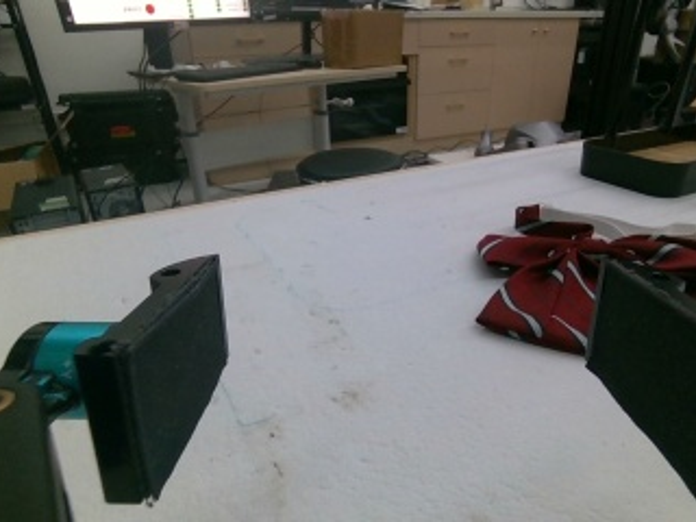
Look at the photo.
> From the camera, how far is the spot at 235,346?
Approximately 9 in.
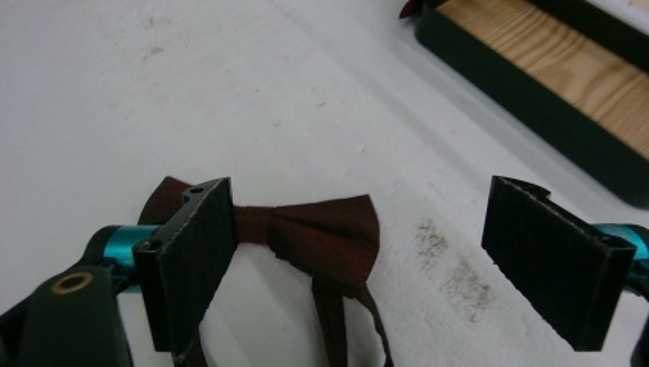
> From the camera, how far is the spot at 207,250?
Approximately 3 in.
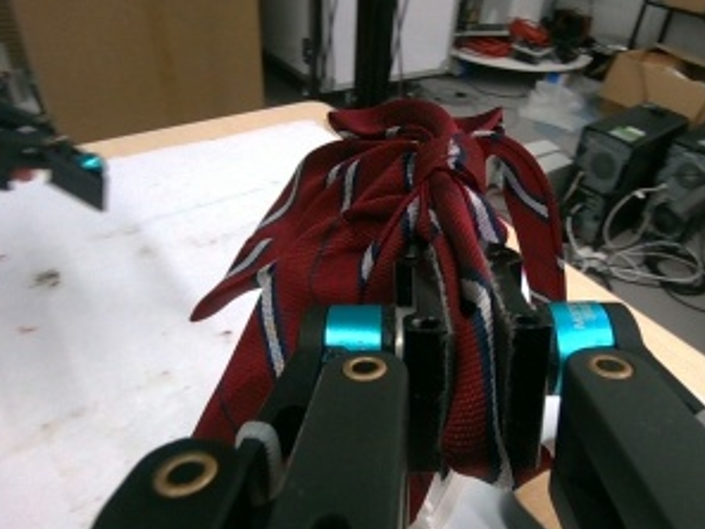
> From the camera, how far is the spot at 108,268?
Approximately 17 in.
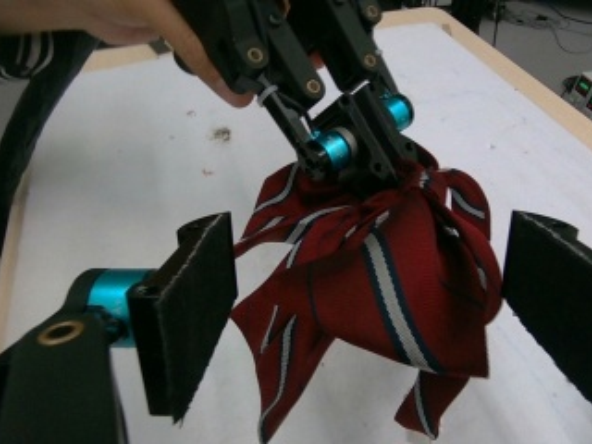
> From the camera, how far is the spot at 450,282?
Approximately 4 in.
